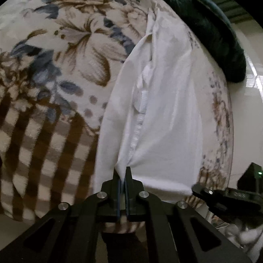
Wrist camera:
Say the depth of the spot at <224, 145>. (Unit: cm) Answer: Looks like 46.6 centimetres.
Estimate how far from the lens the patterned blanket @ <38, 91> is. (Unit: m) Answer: Close to 0.114 metres.
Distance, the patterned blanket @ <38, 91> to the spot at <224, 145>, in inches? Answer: Straight line: 26.5 inches.
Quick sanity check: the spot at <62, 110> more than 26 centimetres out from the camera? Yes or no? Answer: No.
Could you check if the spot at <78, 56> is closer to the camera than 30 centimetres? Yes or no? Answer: Yes.
